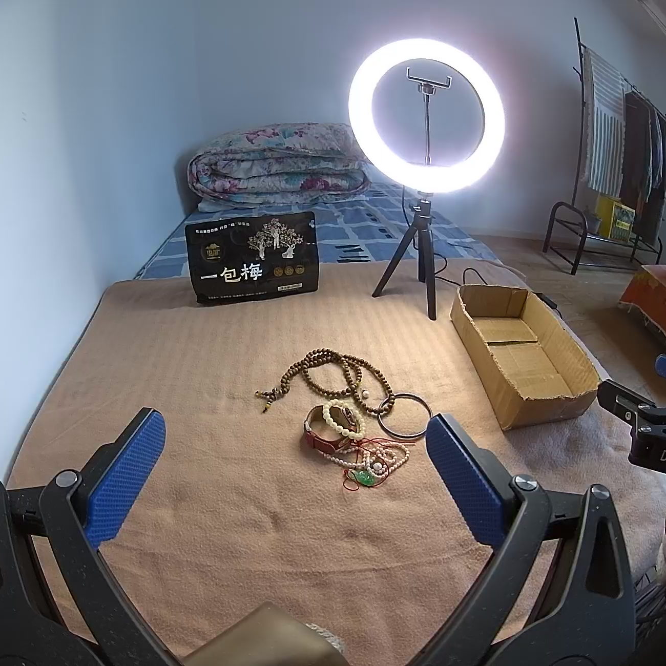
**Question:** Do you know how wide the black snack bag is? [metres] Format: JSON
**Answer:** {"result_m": 0.151}

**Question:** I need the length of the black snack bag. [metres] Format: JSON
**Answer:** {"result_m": 0.238}

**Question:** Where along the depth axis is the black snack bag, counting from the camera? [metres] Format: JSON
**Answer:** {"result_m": 0.566}

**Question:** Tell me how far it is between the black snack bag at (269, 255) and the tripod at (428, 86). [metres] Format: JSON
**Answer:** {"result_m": 0.406}

